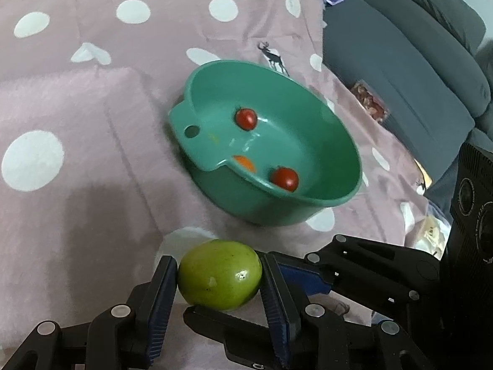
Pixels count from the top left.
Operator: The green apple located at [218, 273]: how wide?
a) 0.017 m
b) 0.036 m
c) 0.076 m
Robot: b
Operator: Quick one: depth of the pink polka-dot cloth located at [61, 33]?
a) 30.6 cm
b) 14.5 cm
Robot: a
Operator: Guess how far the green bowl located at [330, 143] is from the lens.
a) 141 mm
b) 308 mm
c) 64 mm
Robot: b
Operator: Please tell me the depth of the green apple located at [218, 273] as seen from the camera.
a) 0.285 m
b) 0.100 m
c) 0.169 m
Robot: b
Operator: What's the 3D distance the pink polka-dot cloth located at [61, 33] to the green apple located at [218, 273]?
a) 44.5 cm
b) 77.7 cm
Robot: a
